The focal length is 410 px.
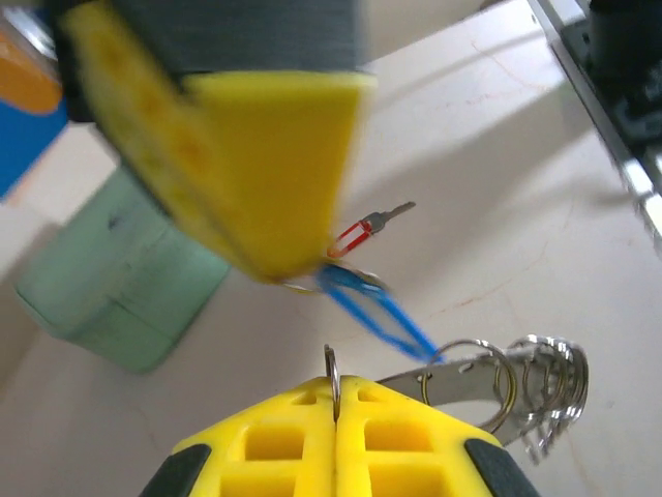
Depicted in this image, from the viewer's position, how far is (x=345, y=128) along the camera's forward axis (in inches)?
3.01

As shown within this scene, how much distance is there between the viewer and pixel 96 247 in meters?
0.428

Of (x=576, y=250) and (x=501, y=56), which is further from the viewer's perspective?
(x=501, y=56)

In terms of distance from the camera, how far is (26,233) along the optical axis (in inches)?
24.44

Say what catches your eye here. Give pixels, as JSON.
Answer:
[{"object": "blue-tagged key", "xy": [375, 314]}]

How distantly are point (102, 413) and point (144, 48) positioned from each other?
433 mm

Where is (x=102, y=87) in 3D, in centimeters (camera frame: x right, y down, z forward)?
(-4.8, -3.4, 8.4)

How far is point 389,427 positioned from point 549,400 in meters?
0.063

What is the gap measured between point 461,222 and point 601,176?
0.103 meters

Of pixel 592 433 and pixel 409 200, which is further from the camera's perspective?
pixel 409 200

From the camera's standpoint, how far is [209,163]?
0.228ft

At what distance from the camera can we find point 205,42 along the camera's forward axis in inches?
2.55

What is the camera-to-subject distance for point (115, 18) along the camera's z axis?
6.6 centimetres

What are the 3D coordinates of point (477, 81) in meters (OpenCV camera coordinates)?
(0.158, -0.180, 0.438)

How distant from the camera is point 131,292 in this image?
14.35 inches

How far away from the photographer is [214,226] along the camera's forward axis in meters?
0.082

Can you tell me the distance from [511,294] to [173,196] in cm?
24.3

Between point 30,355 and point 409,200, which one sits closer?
point 409,200
